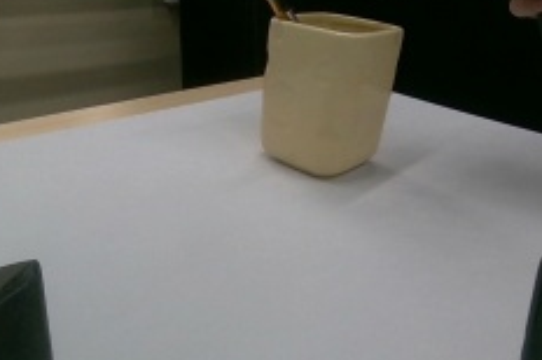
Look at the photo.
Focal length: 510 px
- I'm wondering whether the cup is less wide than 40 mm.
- No
